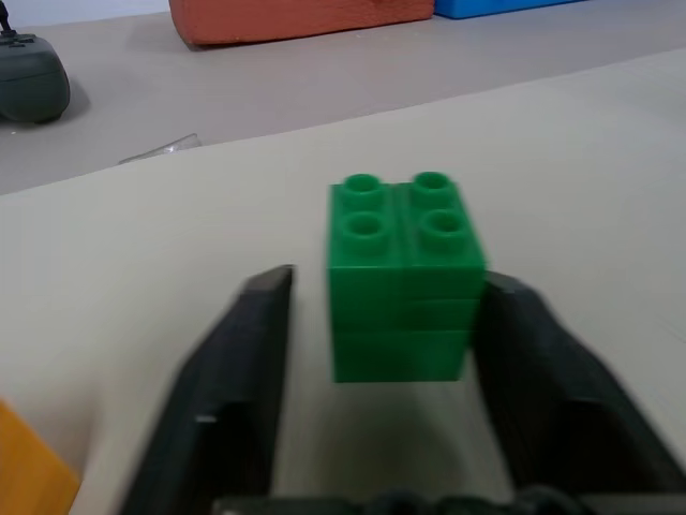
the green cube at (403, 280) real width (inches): 1.2
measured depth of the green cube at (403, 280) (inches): 3.1
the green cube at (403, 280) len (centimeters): 4.5
